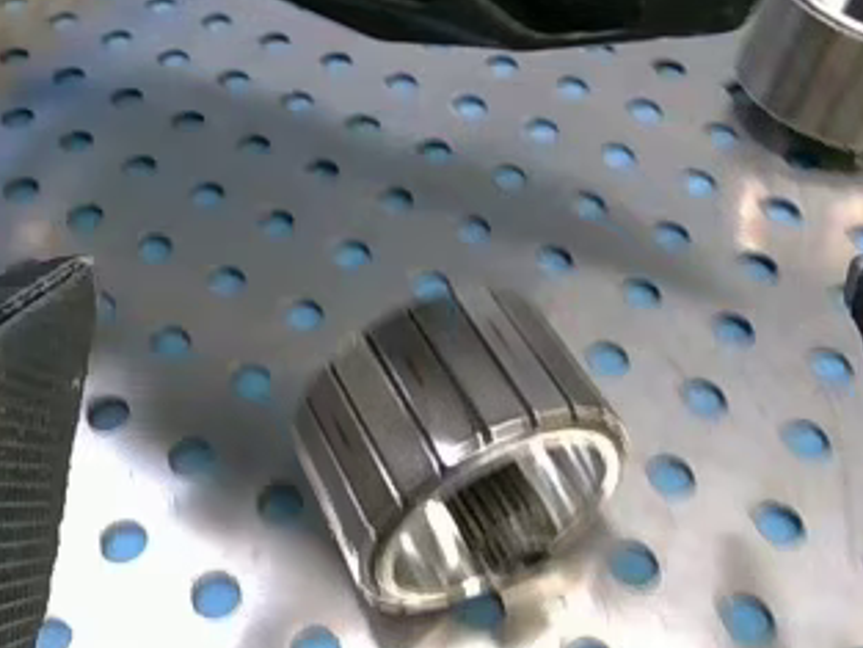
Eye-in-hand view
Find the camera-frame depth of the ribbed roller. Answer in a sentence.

From the viewpoint of this photo, the ribbed roller is 11.8 centimeters away.

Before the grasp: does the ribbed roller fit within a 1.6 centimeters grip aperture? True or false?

false

